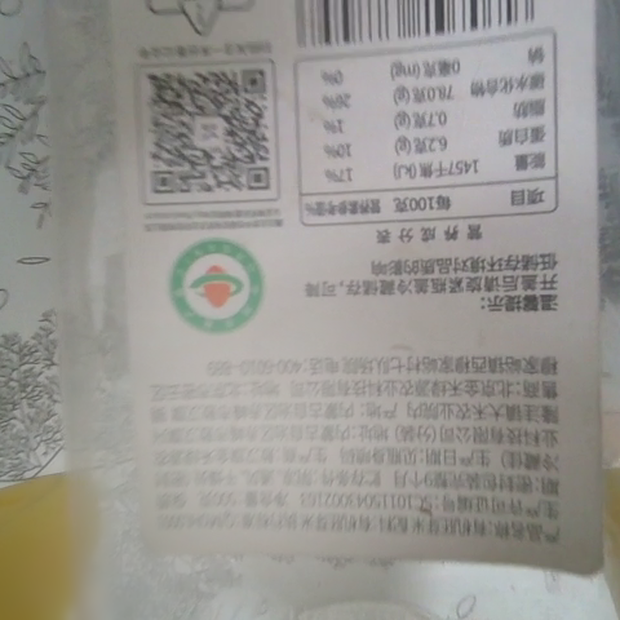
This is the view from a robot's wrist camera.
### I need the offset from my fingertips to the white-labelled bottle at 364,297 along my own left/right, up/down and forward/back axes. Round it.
To bring the fingertips to the white-labelled bottle at 364,297, the gripper must move 1 centimeter right, 2 centimeters up and 4 centimeters forward.

